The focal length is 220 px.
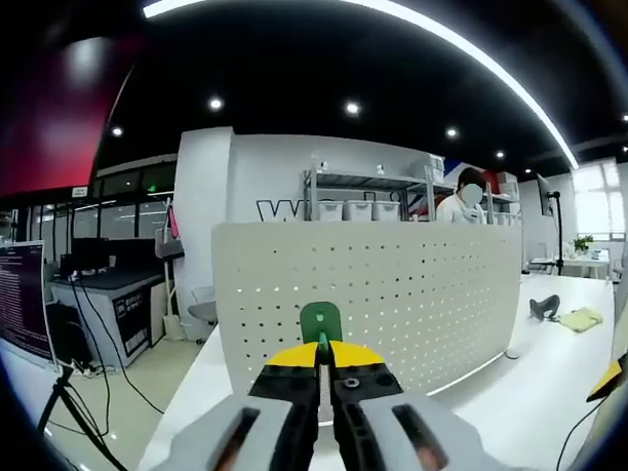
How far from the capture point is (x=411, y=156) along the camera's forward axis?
315.8 centimetres

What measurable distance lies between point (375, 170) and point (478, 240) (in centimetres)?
286.9

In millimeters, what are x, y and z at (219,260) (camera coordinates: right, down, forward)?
(-128, 33, 271)

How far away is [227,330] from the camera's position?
27.0cm

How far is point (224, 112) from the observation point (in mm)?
2414

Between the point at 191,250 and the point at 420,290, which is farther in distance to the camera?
the point at 191,250

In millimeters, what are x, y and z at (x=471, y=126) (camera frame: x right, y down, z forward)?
(2561, -1815, 2517)

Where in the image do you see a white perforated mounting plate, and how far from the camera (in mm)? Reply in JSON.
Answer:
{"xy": [396, 287], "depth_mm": 312}

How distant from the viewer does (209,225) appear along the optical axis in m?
2.273

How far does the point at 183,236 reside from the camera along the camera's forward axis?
86.31 inches

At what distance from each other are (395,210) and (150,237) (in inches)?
140.77

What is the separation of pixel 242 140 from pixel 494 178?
16.430ft

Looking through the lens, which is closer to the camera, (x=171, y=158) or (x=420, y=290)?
(x=420, y=290)

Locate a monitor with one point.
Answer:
(22, 297)

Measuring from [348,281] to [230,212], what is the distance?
2561 millimetres

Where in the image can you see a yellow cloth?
(581,318)

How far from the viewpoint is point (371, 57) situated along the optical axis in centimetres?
168.1

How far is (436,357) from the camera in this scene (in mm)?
326

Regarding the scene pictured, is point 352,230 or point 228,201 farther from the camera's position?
point 228,201

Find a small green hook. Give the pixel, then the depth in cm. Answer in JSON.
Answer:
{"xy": [320, 322], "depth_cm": 12.4}

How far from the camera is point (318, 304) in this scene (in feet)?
0.416

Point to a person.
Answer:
(463,201)
